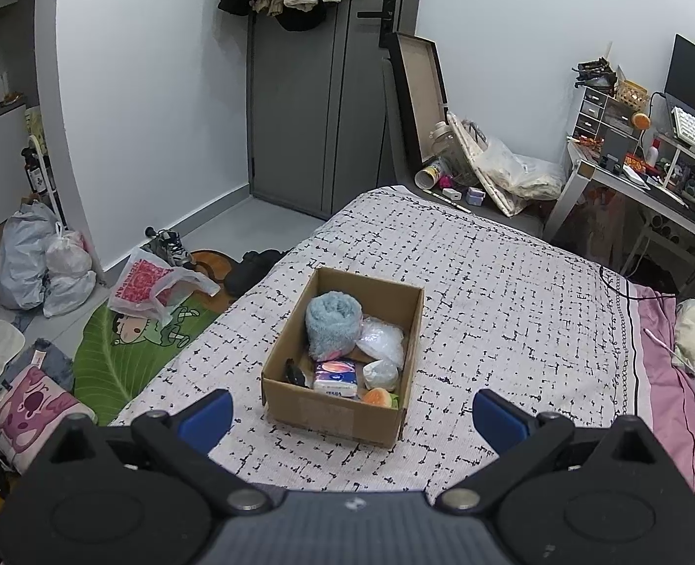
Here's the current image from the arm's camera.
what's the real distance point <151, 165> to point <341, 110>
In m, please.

About 0.806 meters apart.

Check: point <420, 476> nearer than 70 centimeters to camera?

Yes.

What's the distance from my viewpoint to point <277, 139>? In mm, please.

I'd say 1639 millimeters.

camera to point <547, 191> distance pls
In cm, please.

Point <547, 191> sits about 90.5 centimeters away.

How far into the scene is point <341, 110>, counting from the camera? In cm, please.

It's 141.0 centimeters away.

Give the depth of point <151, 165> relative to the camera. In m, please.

1.258 meters from the camera.

